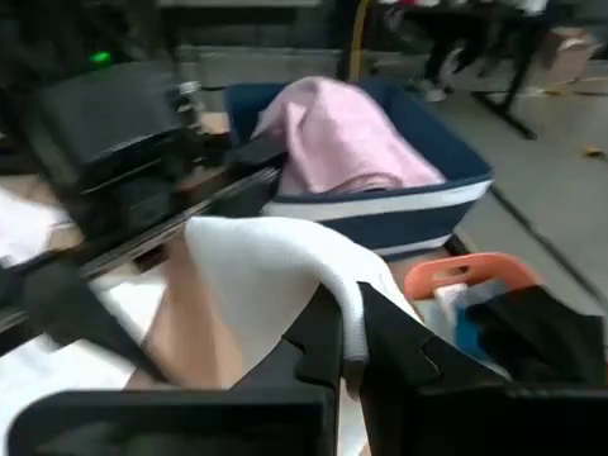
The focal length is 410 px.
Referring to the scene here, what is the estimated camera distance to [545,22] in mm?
2471

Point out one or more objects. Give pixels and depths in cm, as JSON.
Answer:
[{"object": "fabric", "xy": [264, 271], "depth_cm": 12.4}]

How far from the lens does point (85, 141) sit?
6.06 inches

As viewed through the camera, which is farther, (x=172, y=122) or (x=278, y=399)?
(x=172, y=122)

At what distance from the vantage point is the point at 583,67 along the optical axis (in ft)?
12.68

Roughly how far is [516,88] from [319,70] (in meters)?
1.53

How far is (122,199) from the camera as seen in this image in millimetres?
200

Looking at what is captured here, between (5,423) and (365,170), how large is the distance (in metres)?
0.38

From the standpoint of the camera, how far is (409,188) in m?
0.43

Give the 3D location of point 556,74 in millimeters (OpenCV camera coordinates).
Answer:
(2317, -1412, 3690)

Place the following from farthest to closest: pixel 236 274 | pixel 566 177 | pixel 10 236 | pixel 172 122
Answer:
pixel 566 177
pixel 10 236
pixel 172 122
pixel 236 274

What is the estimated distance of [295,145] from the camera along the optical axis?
445 millimetres

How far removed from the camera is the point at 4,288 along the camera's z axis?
164 millimetres

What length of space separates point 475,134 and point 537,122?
702 mm

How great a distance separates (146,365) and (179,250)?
0.34 m

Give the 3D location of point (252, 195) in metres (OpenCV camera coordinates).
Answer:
(-0.027, -0.017, 0.218)

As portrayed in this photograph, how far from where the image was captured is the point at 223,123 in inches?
28.72

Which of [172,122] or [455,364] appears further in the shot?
[172,122]
